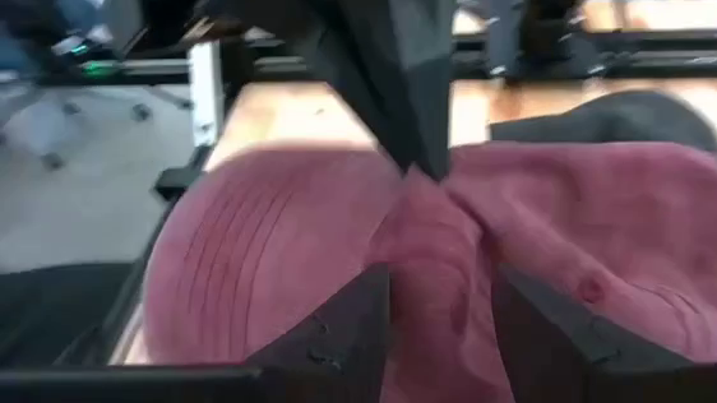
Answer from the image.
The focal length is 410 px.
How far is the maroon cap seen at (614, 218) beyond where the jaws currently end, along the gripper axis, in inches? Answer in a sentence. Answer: That'd be 0.8in.
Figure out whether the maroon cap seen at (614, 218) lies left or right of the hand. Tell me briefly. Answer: Right, I think.
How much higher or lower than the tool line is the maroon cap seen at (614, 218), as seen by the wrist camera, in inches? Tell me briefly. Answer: 0.3in up in the wrist view.
